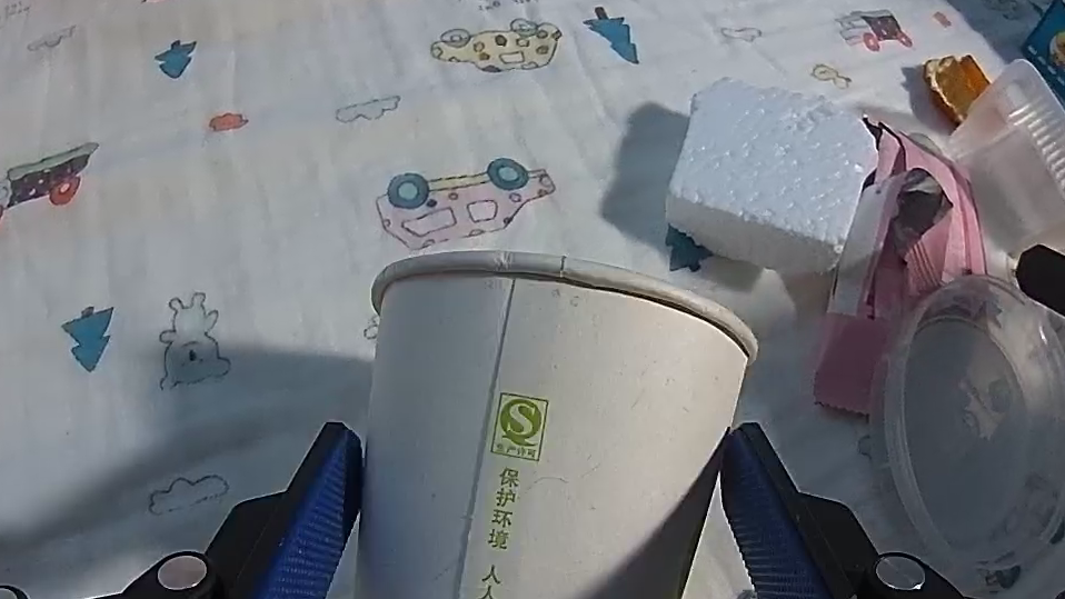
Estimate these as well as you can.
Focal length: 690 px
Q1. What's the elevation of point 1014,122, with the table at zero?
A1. 0.045 m

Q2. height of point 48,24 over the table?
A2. 0.000 m

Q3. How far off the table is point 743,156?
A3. 0.024 m

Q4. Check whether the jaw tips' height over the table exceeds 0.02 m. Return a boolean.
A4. true

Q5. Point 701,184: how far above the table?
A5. 0.020 m

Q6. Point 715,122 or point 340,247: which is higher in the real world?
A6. point 715,122

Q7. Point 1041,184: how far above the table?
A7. 0.036 m

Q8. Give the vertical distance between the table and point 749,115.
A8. 0.024 m

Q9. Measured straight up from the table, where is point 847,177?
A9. 0.033 m

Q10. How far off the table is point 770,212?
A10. 0.026 m

